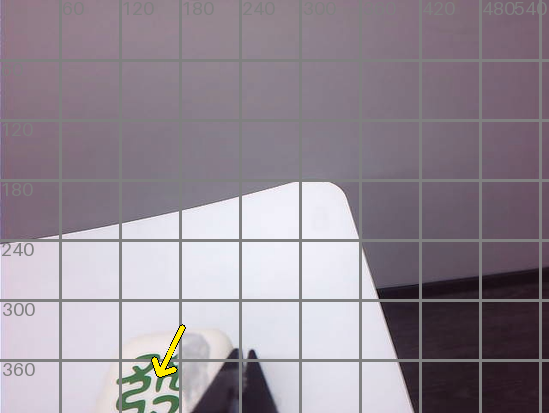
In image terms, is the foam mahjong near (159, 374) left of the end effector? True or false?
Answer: True
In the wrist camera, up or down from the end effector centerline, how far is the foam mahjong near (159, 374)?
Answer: Down: 19.1 cm
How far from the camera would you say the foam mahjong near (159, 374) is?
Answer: About 30.7 cm
